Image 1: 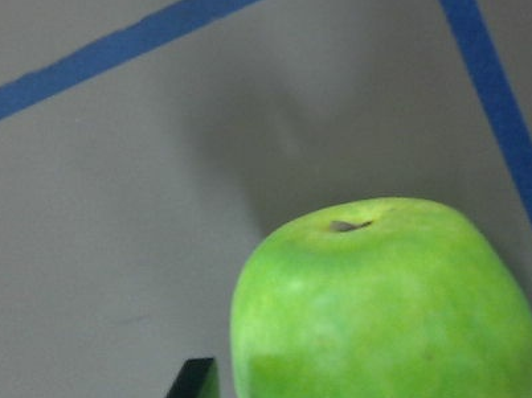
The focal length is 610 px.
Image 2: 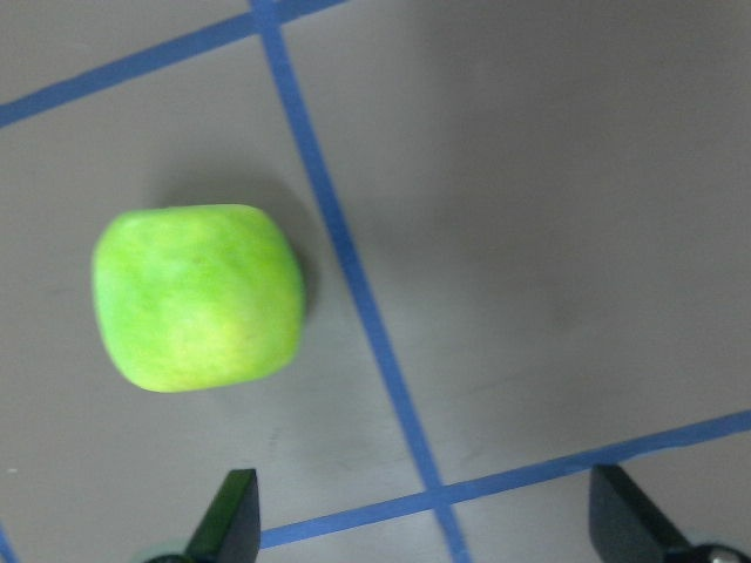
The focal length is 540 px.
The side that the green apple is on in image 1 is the right.
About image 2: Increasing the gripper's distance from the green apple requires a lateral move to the right.
